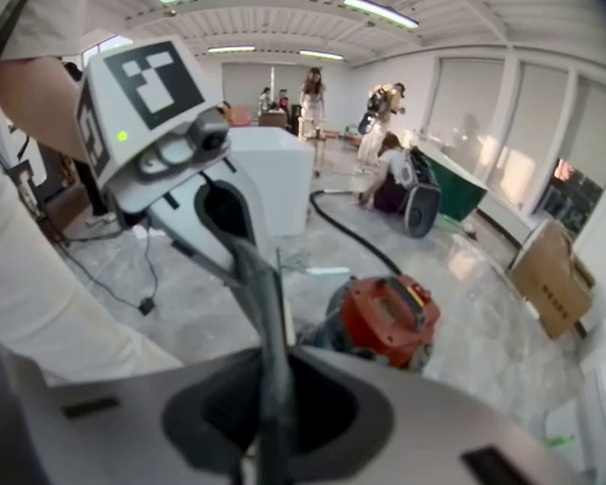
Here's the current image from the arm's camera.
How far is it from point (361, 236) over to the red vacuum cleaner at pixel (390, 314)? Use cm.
About 102.9 centimetres.
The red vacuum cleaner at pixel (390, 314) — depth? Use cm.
About 36.7 centimetres.
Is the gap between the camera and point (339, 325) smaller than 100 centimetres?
Yes.
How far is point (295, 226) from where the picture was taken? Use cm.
About 129.2 centimetres.
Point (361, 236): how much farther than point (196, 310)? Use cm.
About 60.5 centimetres.
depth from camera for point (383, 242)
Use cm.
About 135.8 centimetres.
